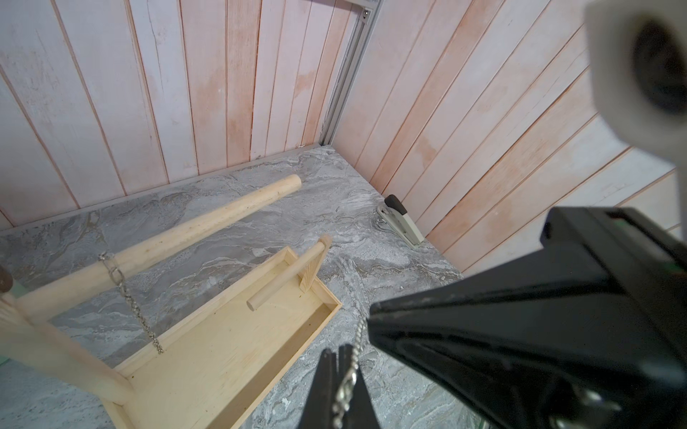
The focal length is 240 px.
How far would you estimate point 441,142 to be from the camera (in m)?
0.611

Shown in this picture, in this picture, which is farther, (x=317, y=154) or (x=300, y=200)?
(x=317, y=154)

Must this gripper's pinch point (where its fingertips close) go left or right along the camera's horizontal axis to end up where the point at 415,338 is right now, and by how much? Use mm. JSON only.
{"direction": "right", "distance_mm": 31}

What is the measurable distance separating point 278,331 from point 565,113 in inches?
25.60

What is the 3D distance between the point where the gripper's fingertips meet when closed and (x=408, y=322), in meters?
0.030

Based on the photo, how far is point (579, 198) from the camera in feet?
1.601

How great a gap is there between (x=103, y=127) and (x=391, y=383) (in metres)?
0.610

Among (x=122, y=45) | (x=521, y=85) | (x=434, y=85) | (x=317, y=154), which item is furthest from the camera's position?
(x=317, y=154)

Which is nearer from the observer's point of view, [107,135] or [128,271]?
[128,271]

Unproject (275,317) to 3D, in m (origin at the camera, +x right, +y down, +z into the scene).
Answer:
(-0.106, 0.158, 0.413)

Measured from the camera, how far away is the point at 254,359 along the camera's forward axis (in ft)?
1.200

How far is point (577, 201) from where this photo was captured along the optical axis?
0.491 meters

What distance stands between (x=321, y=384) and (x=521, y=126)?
0.629 meters

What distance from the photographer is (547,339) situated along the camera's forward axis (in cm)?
7.2

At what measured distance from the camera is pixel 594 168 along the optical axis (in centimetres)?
46.1

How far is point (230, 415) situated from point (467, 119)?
0.686 meters

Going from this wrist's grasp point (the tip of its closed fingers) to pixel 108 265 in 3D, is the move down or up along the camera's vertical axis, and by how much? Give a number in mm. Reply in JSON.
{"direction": "up", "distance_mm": 22}

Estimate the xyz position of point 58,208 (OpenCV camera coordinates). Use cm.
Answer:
(-45.8, -1.8, 39.4)

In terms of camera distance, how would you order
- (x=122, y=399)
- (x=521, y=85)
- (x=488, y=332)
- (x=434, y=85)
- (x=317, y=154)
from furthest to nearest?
(x=317, y=154) → (x=434, y=85) → (x=521, y=85) → (x=122, y=399) → (x=488, y=332)

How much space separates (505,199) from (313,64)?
0.552m

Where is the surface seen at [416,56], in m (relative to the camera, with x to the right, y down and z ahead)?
(0.190, -0.364, 0.574)

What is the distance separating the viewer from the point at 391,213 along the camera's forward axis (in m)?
0.671

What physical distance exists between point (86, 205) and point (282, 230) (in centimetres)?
34.1

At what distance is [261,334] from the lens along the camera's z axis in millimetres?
389

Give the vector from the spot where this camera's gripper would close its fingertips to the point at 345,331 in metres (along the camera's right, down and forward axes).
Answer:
(0.015, 0.143, 0.348)

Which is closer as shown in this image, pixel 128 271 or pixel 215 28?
pixel 128 271

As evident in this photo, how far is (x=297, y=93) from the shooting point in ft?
2.010
